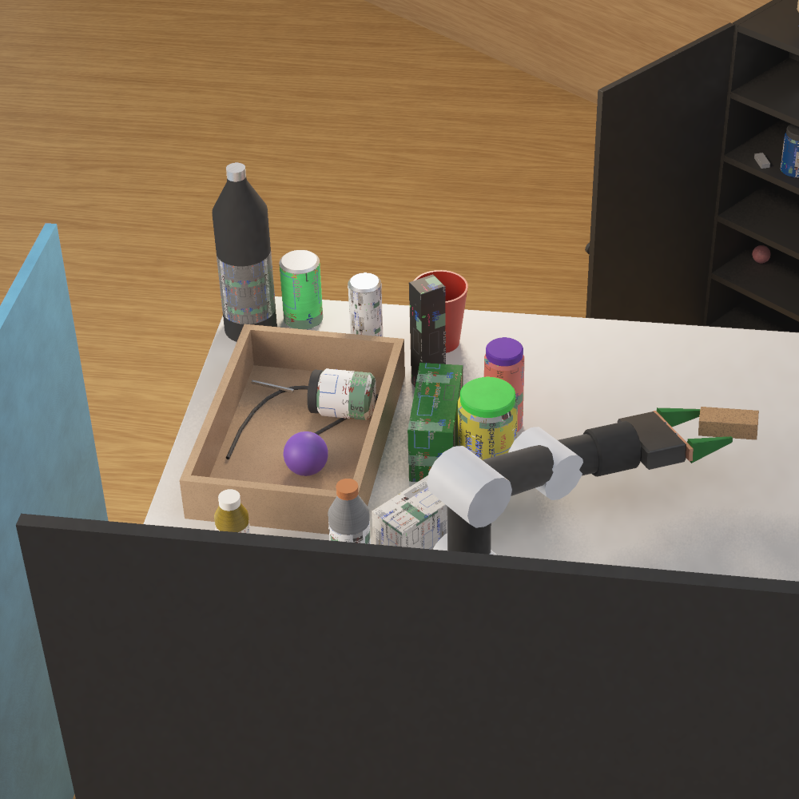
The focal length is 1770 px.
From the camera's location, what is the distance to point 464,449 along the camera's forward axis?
227.8 cm

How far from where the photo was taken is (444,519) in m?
2.524

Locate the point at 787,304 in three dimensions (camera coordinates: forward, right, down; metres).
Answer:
(4.210, 0.922, -0.225)

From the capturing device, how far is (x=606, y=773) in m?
2.198

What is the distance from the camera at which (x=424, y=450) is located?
260.2 centimetres

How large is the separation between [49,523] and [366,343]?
841mm

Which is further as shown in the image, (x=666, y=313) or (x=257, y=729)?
(x=666, y=313)

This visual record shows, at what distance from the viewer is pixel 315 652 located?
213.6 centimetres

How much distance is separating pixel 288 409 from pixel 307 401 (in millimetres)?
68

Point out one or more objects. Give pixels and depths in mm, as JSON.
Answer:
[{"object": "box", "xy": [728, 423], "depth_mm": 2574}]

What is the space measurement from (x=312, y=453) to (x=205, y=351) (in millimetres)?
1851

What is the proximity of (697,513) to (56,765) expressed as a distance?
1.345 meters

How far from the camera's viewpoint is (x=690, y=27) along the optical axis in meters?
4.916

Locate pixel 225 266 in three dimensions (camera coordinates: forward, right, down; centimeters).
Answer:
(283.2, -27.8, -21.3)

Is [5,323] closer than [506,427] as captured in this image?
No

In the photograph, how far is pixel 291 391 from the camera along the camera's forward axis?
280.3cm

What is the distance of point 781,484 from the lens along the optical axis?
2.621 metres

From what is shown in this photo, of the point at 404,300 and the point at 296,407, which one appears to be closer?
the point at 296,407
